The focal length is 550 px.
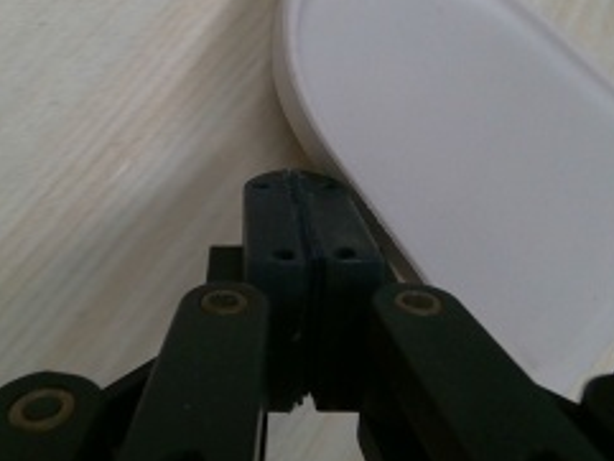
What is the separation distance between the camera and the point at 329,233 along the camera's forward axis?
0.286 feet

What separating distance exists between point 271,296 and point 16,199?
0.06 metres

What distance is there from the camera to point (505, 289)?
0.475ft

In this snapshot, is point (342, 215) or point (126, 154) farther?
point (126, 154)

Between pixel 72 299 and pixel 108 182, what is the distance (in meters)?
0.03

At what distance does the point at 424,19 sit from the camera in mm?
138

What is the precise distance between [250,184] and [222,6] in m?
0.05

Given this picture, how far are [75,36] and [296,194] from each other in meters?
0.06

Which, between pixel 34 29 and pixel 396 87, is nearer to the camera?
pixel 34 29

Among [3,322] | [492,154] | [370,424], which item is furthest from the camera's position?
[492,154]

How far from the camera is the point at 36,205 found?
10.6 centimetres

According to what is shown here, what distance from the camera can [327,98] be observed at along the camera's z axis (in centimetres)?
12.1

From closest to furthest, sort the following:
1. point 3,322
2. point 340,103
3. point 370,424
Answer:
point 370,424, point 3,322, point 340,103

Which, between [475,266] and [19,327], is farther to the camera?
[475,266]

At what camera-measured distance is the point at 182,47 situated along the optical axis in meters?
0.12

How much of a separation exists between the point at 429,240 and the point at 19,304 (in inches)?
3.59

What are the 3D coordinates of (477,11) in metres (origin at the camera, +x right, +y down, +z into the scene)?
(0.044, -0.057, 0.147)

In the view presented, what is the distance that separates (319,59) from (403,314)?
0.07 m

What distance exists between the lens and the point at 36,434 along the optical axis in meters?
0.05

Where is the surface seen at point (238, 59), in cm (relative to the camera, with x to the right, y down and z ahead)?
(-1.6, -3.9, 12.6)

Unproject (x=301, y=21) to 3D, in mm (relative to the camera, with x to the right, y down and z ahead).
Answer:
(-1, -49, 129)

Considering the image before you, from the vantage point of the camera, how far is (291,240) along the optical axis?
0.09 meters

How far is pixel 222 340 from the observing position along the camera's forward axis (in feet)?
0.22
